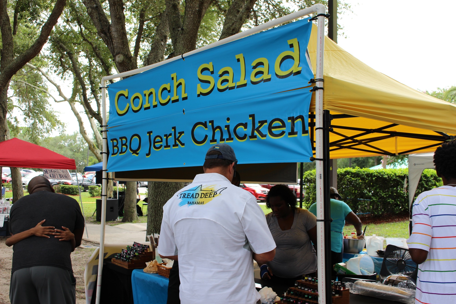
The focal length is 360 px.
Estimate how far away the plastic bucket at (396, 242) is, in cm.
446.5
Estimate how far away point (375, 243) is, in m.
4.711
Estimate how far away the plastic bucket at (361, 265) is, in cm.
365.4
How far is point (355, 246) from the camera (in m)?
4.770
